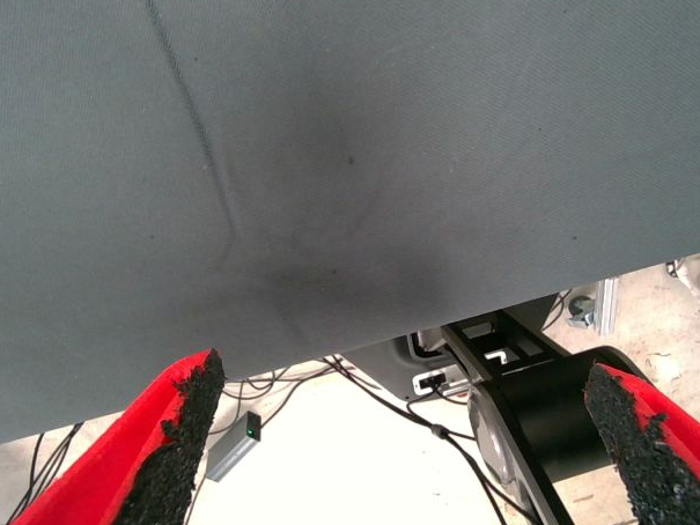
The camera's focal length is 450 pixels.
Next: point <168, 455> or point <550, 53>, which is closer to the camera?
It's point <168, 455>.
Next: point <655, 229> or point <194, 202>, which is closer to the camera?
It's point <194, 202>.
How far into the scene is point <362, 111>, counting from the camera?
Somewhere near 14.8 centimeters.
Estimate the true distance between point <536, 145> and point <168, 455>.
Around 15.0 centimeters, point to point.
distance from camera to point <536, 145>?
About 16.1 centimeters.
